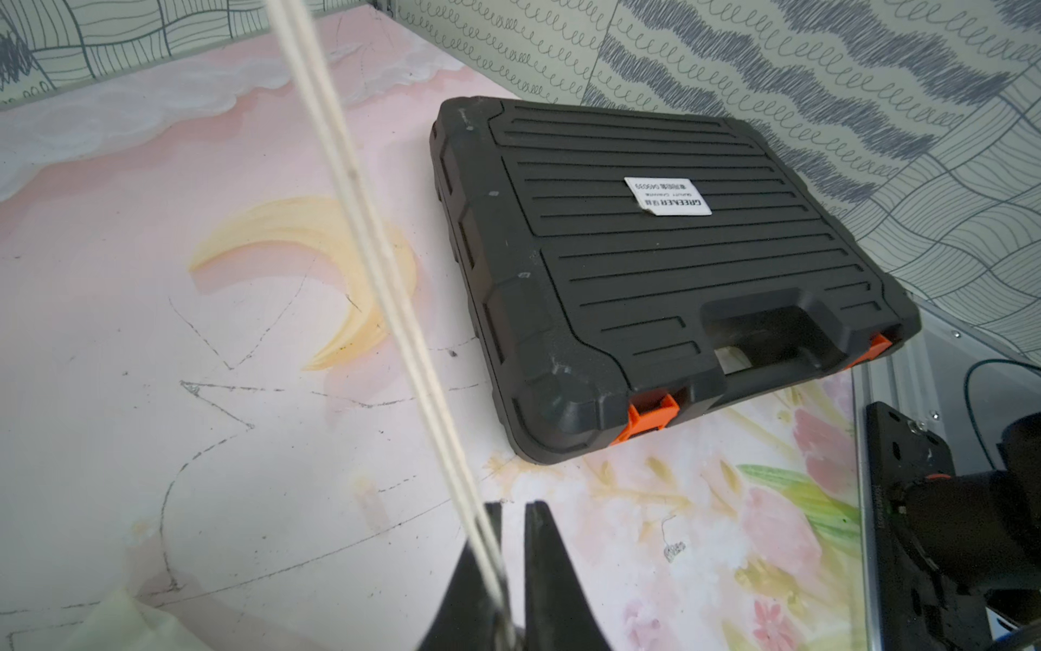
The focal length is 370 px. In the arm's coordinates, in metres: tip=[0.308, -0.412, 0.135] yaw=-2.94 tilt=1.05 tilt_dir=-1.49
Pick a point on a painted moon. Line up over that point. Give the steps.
Painted moon: pixel (281, 226)
Spot straight below the gripper: (463, 546)
Gap right in the image ~ -0.157 m
Gap up in the image ~ 0.201 m
Image right, in the arm's axes = (cos(yaw), sin(yaw)) = (cos(-2.94), sin(-2.94)) = (-0.980, -0.200)
Image up, in the arm's axes = (-sin(yaw), cos(yaw)) = (0.200, -0.980)
Move = gap right * image right + gap up * image up = -0.157 * (-0.980, -0.200) + 0.201 * (0.200, -0.980) = (0.194, -0.166) m
Target = tip + move = (0.308, -0.412) + (0.194, -0.166) = (0.502, -0.578) m
Distance to move = sqrt(0.194**2 + (-0.166)**2) = 0.255 m
Lined up before moving (within 0.02 m)? 0.255 >= 0.02, so no
